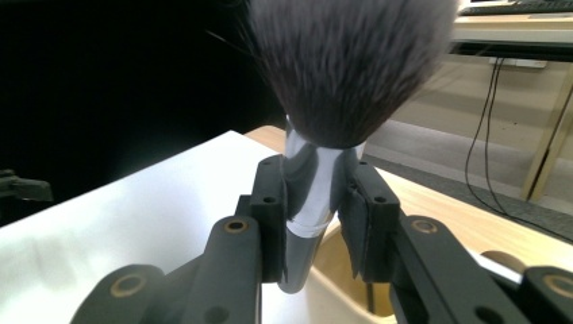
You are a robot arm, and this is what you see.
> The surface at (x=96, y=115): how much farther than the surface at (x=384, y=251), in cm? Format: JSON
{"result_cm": 75}
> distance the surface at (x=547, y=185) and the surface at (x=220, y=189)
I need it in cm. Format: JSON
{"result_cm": 144}
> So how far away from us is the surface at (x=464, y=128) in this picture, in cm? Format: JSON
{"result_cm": 133}
